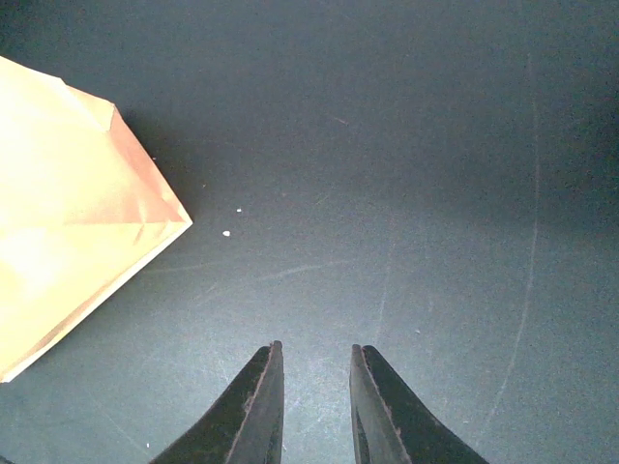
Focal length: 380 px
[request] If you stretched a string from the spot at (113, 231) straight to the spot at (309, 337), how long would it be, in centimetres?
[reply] 12.5cm
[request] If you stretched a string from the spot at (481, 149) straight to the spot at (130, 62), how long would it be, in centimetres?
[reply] 24.9cm
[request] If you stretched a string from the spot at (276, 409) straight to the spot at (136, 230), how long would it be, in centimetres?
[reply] 15.3cm
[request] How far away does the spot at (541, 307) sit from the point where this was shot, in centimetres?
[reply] About 18.7cm.
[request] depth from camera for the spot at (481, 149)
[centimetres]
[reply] Roughly 19.7cm from the viewpoint.
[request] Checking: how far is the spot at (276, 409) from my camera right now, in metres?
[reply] Approximately 0.088m.
